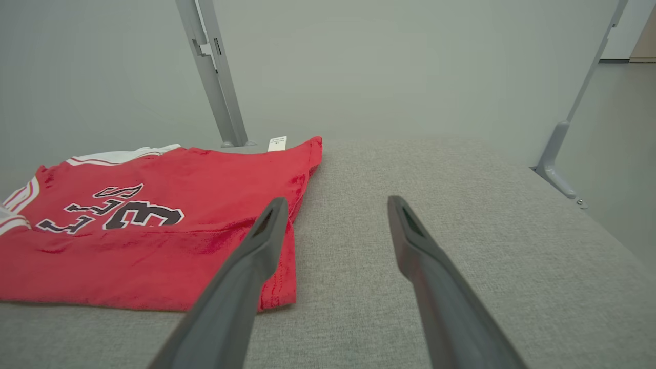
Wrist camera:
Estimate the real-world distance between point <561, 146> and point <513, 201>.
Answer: 76.9cm
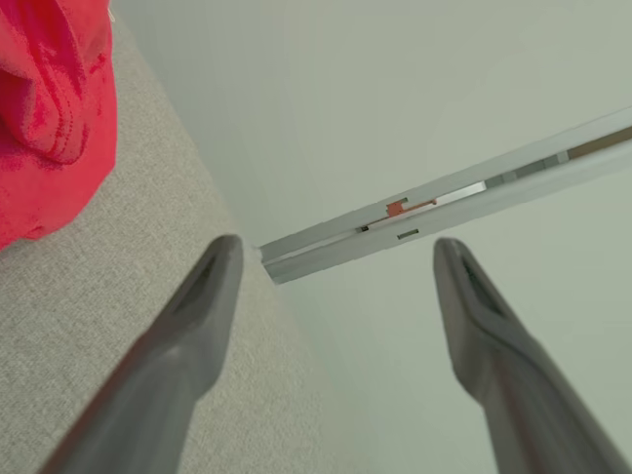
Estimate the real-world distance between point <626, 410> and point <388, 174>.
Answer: 64.7cm
